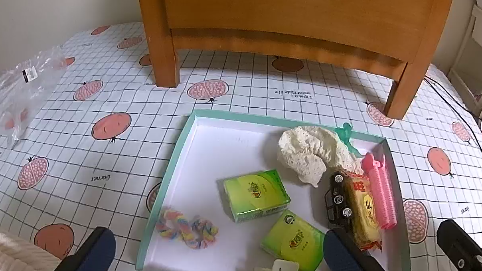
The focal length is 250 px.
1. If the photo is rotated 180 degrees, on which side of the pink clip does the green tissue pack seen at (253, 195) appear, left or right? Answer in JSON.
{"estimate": "right"}
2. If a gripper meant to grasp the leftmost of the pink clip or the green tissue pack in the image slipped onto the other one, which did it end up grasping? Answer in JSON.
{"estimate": "the pink clip"}
